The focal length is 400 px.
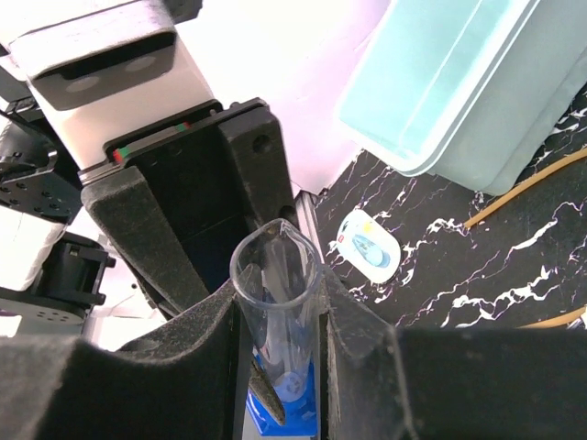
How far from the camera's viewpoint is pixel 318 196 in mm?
801

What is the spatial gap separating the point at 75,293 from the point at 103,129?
1.157 ft

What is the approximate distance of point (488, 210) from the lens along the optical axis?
0.435m

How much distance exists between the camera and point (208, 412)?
0.244 ft

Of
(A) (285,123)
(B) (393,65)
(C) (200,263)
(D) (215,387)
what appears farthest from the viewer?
(A) (285,123)

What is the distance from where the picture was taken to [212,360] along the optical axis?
78mm

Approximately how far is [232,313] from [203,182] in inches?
3.14

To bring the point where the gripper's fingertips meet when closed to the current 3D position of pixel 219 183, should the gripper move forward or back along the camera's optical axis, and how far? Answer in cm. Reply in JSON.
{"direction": "forward", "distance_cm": 2.1}

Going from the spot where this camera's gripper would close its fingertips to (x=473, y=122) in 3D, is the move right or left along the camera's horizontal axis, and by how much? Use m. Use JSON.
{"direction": "right", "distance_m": 0.161}

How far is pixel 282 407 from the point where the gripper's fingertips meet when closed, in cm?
5.8

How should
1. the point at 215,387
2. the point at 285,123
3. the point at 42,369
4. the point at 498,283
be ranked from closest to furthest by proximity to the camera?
the point at 42,369 < the point at 215,387 < the point at 498,283 < the point at 285,123

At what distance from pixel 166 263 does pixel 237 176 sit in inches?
1.73

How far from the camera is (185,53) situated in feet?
0.493

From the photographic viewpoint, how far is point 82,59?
0.400ft

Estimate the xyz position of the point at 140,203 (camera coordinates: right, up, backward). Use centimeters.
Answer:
(-5.4, 0.6, -14.2)

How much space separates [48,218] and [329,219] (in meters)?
0.499

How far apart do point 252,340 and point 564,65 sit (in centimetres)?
39.3

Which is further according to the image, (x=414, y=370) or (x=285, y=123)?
(x=285, y=123)

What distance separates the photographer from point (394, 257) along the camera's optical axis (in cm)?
54.1

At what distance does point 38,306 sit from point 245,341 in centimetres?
38.5

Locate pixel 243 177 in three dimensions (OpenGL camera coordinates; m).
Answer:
(-0.020, 0.017, -0.158)

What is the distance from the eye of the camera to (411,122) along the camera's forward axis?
0.541 meters

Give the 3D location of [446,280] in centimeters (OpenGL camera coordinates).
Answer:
(17.9, -7.2, -46.0)

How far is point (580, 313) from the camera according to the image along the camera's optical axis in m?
0.325

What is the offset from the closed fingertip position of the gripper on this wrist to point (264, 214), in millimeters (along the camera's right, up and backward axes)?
(-8, 21, -19)

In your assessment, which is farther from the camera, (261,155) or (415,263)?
(415,263)

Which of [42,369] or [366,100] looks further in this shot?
[366,100]
